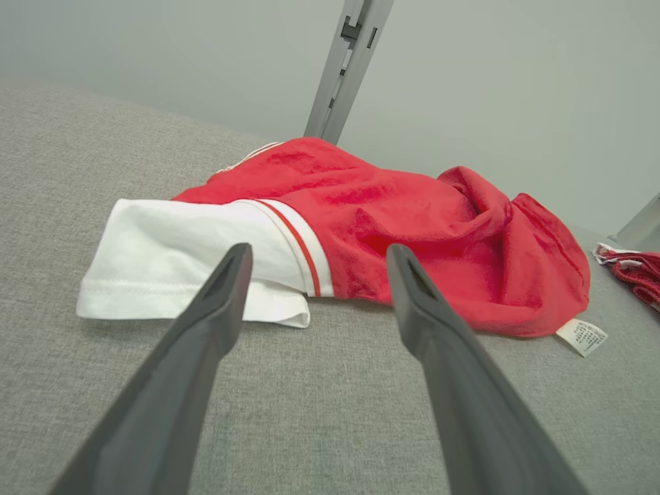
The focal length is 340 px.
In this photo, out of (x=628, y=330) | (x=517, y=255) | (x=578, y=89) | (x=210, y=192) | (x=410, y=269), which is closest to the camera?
(x=410, y=269)

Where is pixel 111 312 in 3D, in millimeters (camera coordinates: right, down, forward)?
(-98, 29, 144)

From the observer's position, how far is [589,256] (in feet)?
1.51

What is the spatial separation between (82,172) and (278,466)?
0.769 ft

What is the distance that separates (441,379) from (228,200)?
0.20m

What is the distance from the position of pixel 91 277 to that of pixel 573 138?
1.00m

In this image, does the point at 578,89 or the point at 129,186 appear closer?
the point at 129,186

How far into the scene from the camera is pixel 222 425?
15.1cm

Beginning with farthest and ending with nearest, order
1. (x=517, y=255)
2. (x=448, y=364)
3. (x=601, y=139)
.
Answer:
(x=601, y=139) → (x=517, y=255) → (x=448, y=364)

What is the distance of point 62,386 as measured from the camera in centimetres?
13.6

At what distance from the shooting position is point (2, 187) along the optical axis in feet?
0.64

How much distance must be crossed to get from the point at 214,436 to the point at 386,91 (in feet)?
2.24

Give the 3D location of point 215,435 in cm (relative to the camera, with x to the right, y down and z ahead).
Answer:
(-5.1, 8.4, 14.7)

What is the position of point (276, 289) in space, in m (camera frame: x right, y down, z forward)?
(-0.031, 0.025, 0.196)

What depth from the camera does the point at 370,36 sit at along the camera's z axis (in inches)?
23.69

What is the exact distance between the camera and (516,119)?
755mm

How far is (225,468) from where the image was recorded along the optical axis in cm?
14.1

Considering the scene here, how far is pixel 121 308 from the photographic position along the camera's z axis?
146 millimetres

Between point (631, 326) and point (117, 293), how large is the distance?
451mm

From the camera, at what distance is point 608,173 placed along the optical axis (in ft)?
2.94

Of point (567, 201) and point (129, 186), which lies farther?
point (567, 201)

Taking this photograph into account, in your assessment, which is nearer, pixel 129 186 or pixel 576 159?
pixel 129 186

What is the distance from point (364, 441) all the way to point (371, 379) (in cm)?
3.4
